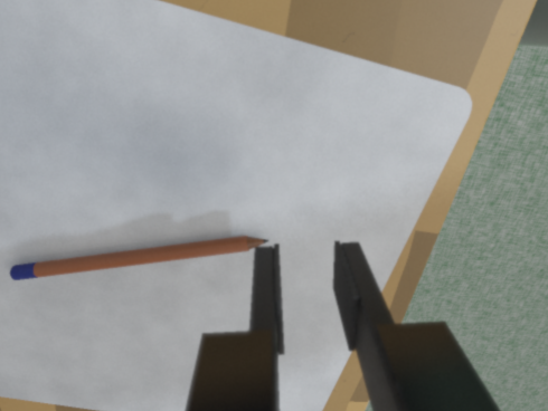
depth of the pen at 135,257
Answer in a sentence. I'd say 188 millimetres.
Looking at this photo, is the spot at pixel 11,370 farther from the camera than the spot at pixel 462,223? (Y/N) N
Can you tell me which is farther away, the spot at pixel 403,18 or the spot at pixel 525,146? Tell me briefly. the spot at pixel 525,146
